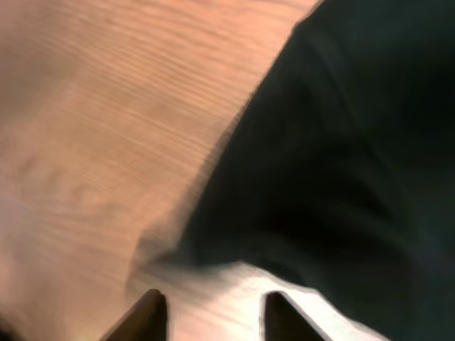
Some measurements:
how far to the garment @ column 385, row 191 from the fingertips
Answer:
Approximately 12.3 centimetres
